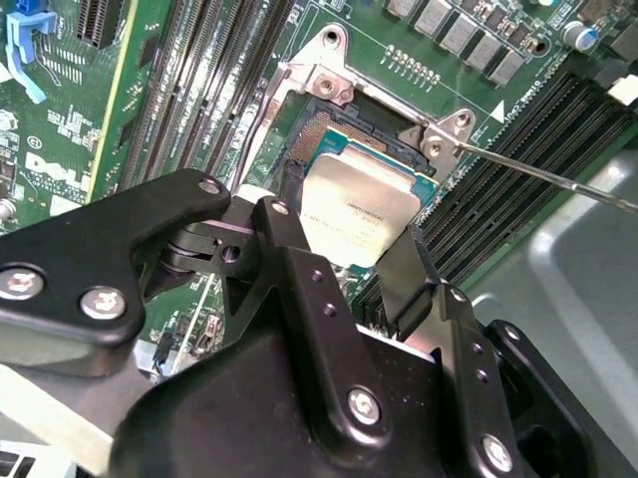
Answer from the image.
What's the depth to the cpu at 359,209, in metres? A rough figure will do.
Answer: 0.15
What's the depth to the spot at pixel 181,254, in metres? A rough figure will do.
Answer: 0.10
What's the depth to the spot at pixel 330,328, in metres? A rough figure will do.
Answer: 0.07
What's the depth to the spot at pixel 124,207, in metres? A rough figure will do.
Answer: 0.08
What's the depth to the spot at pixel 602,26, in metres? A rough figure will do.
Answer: 0.13
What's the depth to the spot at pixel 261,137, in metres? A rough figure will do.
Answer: 0.15
